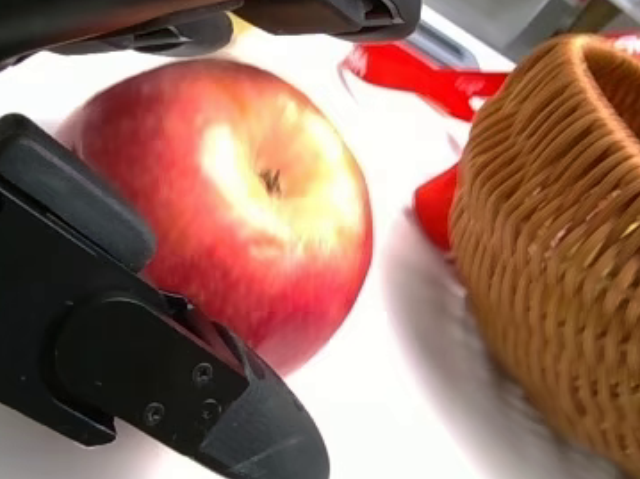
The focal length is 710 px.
less depth (the spot at pixel column 221, row 301 vs the spot at pixel column 366, row 463)	spot at pixel column 221, row 301
the spot at pixel column 164, row 374 camera depth (m)	0.095
the spot at pixel column 505, row 223 observed depth (m)	0.206
Euclidean distance the spot at pixel column 366, row 463 to the spot at pixel column 73, row 414 (m)	0.102
camera-to-spot at pixel column 560, row 164 distance (m)	0.192
the spot at pixel column 38, row 154 z-depth (m)	0.090
the spot at pixel column 73, row 414 z distance from camera (m)	0.093
